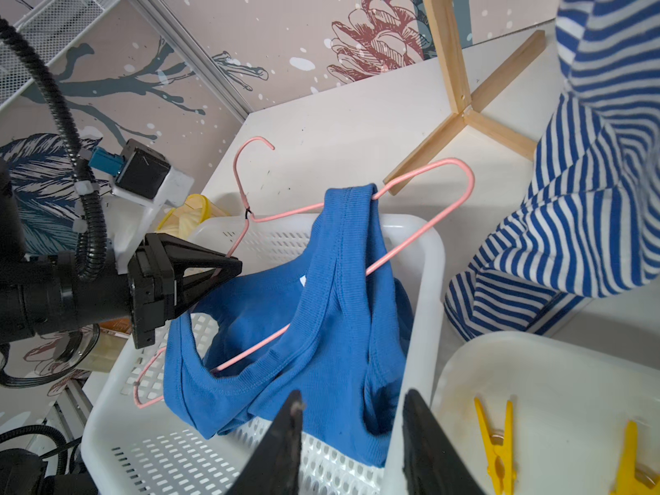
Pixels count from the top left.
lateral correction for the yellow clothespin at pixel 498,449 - 4 inches right
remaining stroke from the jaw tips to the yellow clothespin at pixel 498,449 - 2 inches
